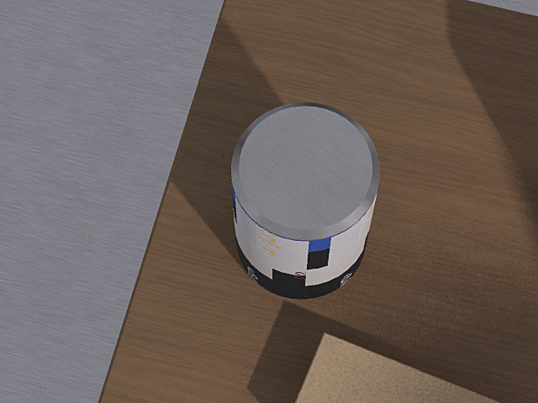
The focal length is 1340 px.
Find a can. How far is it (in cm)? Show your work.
Pixel: (303, 198)
Edge pixels: (233, 201), (375, 201)
Size in the image = 375 - 233 = 142 px
Physical size ~ 7.0 cm
Depth = focal length * physical size / size in the image = 1340 * 7.0 / 142 = 66.1 cm
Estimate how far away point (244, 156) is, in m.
0.66
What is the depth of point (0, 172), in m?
1.70
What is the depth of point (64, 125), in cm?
171.8
